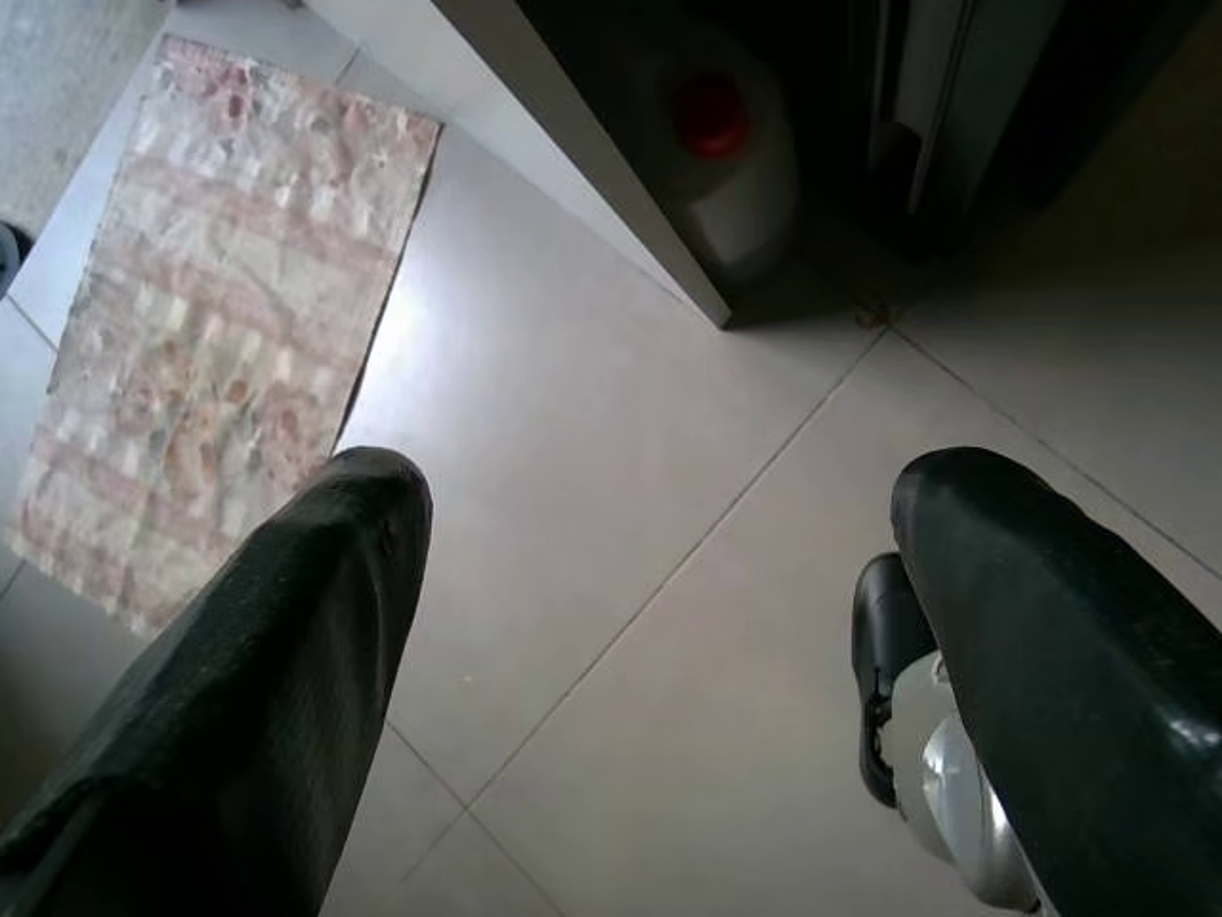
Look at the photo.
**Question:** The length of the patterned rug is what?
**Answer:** 628mm.

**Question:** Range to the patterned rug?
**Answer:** 826mm.

